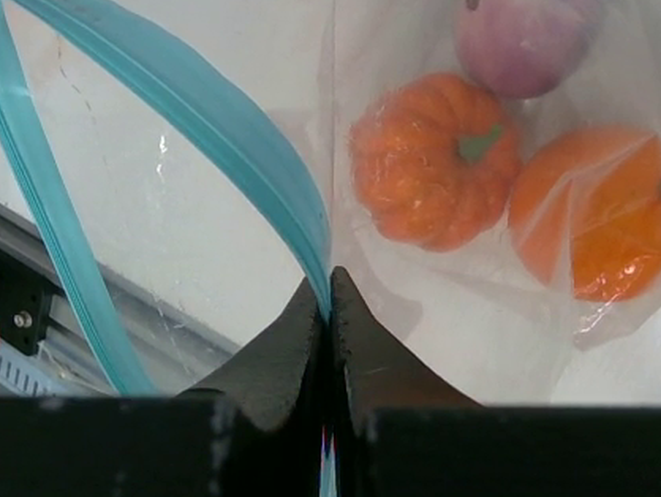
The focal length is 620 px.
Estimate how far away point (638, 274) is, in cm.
27.0
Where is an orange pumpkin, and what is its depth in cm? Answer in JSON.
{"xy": [435, 162], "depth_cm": 28.9}
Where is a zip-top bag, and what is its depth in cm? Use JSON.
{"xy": [212, 2], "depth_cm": 37.6}
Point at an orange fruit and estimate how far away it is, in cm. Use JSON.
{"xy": [598, 209], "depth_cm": 27.2}
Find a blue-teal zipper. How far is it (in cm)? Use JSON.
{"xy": [212, 114], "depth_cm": 11.5}
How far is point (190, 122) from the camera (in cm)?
11.4
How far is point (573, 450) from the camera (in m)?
0.033
